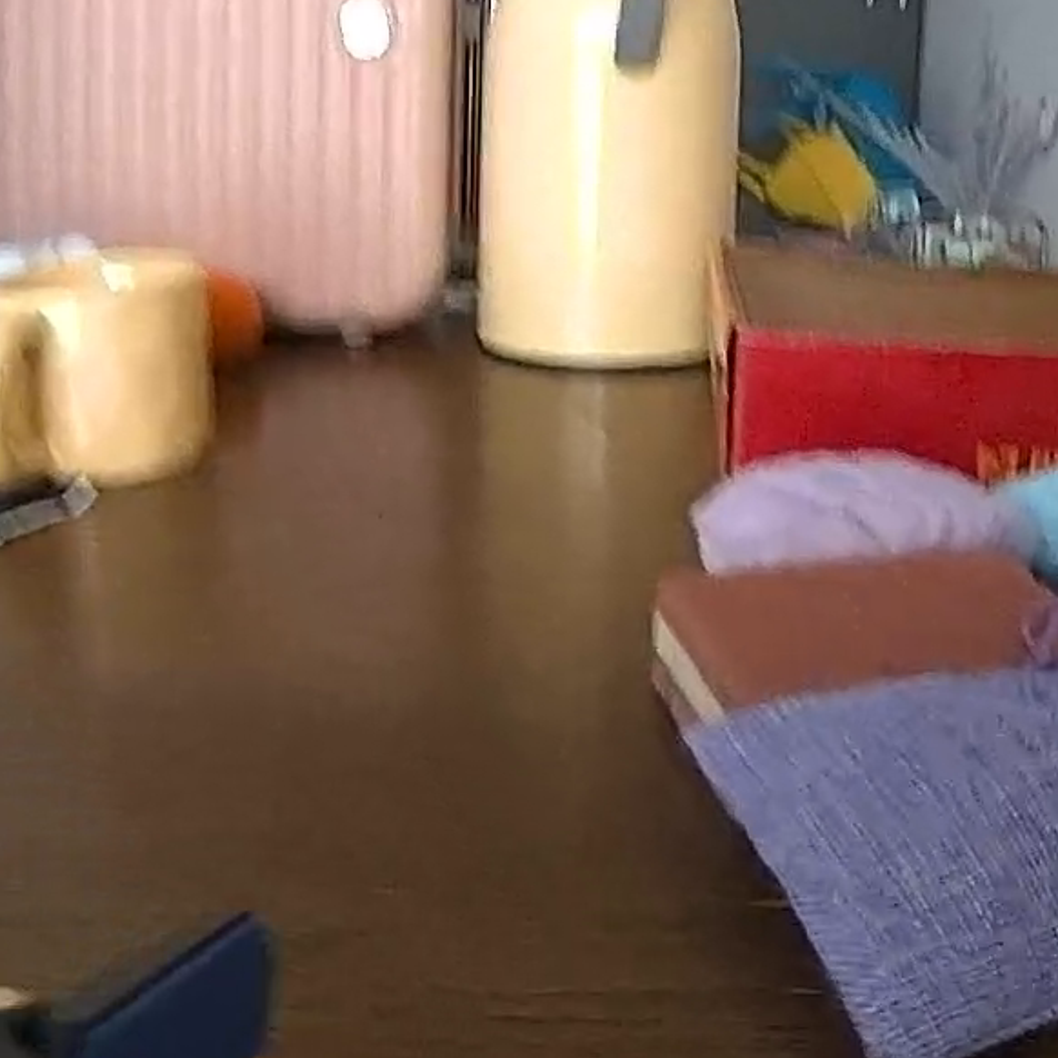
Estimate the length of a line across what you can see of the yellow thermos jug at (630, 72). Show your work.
Real span ≈ 13.3 cm
Edge pixels: (487, 66), (739, 77)
Apparent span = sqrt((739 - 487)^2 + (77 - 66)^2) = 252 px
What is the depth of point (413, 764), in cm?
32.2
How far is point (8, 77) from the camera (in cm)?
64.7
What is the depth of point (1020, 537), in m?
0.411
